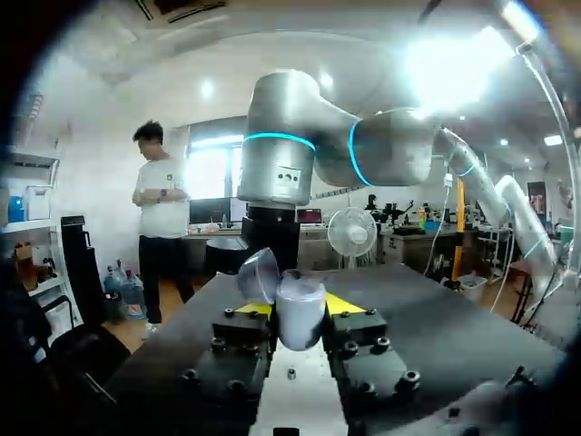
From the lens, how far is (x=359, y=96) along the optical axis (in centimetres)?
216.7

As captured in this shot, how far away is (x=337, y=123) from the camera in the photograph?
0.686 feet

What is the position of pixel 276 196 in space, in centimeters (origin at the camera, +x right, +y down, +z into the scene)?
(-2.4, -2.8, 20.5)

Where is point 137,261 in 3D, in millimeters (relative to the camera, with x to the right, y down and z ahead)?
(-2215, 532, 1885)

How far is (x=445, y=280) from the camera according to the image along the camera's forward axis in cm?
130.9

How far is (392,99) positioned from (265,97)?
287.3 cm

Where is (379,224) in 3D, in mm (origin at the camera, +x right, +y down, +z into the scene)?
(789, 24, 1753)

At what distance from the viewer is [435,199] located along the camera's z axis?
2.71 metres

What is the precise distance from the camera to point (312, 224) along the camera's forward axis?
2402 mm

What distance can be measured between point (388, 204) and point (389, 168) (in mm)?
1776

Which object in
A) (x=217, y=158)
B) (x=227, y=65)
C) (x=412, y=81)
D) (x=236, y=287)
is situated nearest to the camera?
(x=236, y=287)

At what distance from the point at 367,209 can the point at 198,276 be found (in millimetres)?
2506

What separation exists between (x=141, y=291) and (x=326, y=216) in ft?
8.45

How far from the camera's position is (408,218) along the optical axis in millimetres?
2492

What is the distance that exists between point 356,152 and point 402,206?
3058 mm

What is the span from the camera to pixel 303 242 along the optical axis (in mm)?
2535

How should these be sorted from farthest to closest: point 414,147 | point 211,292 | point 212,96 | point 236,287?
1. point 212,96
2. point 236,287
3. point 211,292
4. point 414,147

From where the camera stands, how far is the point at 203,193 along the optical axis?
2.85 meters

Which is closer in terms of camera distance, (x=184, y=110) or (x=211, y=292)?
(x=211, y=292)

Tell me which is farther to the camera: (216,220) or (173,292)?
(216,220)

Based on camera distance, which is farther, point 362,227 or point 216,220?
point 216,220

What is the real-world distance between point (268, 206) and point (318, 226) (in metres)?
2.12

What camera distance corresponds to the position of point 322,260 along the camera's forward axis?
2.75 metres
